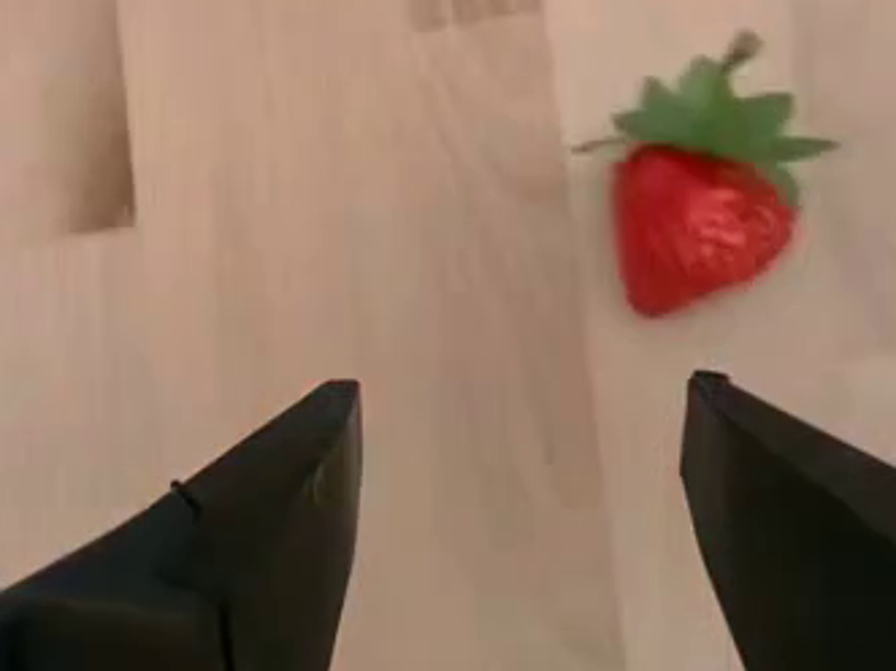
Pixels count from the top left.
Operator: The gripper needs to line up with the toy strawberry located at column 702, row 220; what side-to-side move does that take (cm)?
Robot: 3.4 cm to the right.
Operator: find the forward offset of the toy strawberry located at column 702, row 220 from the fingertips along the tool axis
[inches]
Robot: Approximately 1.7 in.
